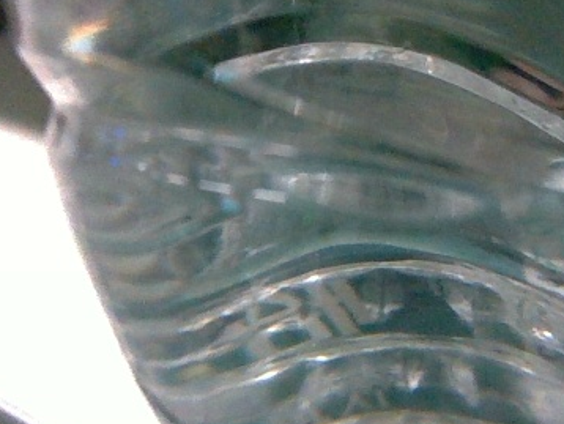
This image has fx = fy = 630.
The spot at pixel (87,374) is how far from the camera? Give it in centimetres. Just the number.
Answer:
22.8
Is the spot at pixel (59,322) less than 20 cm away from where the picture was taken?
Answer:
no
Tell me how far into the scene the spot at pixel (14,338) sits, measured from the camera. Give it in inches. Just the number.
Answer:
9.6
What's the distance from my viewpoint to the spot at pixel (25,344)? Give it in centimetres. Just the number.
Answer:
24.1
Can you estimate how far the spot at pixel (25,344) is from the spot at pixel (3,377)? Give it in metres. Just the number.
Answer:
0.013
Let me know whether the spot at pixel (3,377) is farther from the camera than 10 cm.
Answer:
yes
